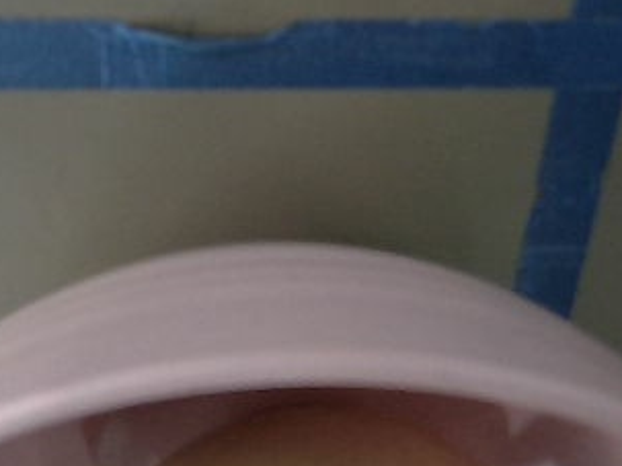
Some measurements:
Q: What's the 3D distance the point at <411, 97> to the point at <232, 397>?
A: approximately 2.0 inches
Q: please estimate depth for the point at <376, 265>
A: approximately 4.3 inches
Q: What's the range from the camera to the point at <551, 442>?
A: approximately 5.5 inches
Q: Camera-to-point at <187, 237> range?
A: approximately 5.3 inches
